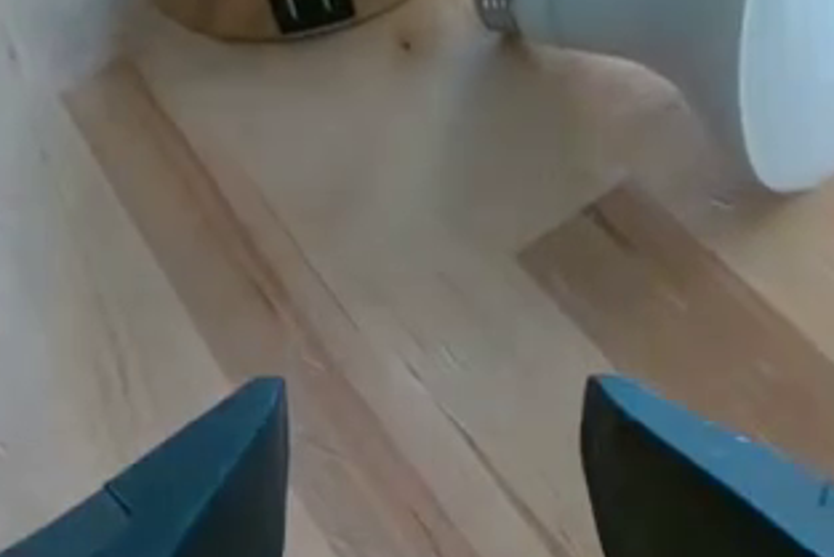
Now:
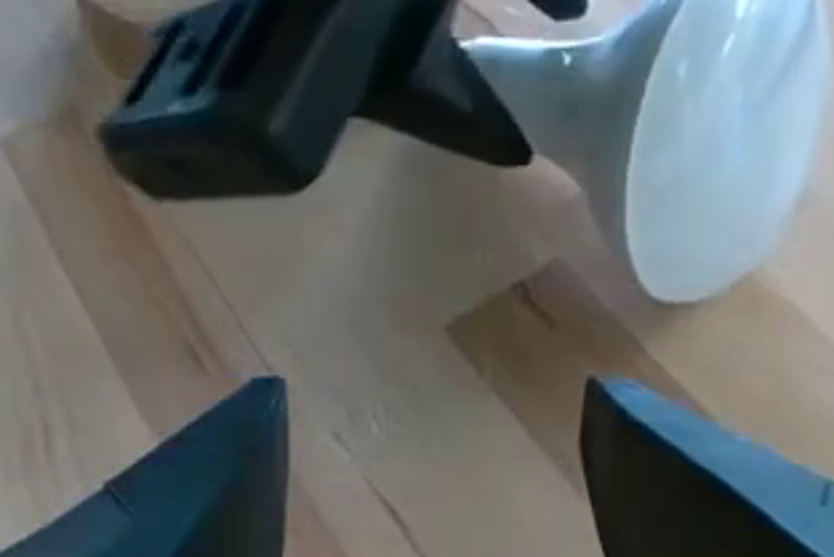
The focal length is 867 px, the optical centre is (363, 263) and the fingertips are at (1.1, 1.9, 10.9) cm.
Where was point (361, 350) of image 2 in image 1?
[430, 280]
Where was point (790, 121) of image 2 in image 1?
out of view
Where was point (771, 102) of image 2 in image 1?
out of view
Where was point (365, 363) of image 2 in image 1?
[435, 294]
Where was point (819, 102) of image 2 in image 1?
out of view
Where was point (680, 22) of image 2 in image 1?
out of view
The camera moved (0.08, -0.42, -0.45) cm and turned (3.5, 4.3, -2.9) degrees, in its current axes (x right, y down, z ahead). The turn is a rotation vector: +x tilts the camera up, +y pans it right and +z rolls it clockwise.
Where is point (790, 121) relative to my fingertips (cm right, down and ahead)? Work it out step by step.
Same point in image 1: out of view, so can't triangulate
Depth ≈ 21.2 cm
Right of the camera = (x − centre x) × depth ÷ focal length = (790 − 363) × 21.2 ÷ 867 = 10.4 cm
Down from the camera = (y − centre y) × depth ÷ focal length = (121 − 263) × 21.2 ÷ 867 = -3.5 cm
Offset = (right, down, depth) − fingertips = (10.4, -3.5, 21.2) − (1.1, 1.9, 10.9) = (9.3, -5.4, 10.3) cm
Would closing now pinch that exact spot? no
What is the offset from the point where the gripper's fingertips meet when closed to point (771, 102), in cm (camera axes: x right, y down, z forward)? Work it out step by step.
Same point in image 1: out of view, so can't triangulate
Depth ≈ 20.7 cm
Right of the camera = (x − centre x) × depth ÷ focal length = (771 − 363) × 20.7 ÷ 867 = 9.7 cm
Down from the camera = (y − centre y) × depth ÷ focal length = (102 − 263) × 20.7 ÷ 867 = -3.8 cm
Offset = (right, down, depth) − fingertips = (9.7, -3.8, 20.7) − (1.1, 1.9, 10.9) = (8.6, -5.7, 9.8) cm
Would closing now pinch that exact spot? no
